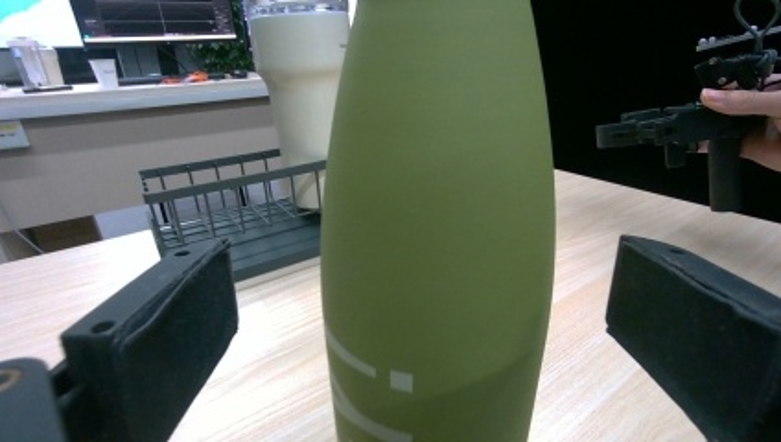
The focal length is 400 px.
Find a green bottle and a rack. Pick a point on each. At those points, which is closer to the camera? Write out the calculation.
Green bottle: at (441, 220), depth ~ 8.4 cm
Rack: at (269, 234), depth ~ 42.9 cm
Depths: 8.4 < 42.9
Answer: green bottle
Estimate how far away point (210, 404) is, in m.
0.258
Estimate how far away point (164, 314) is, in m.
0.067
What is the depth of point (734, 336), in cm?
6.4
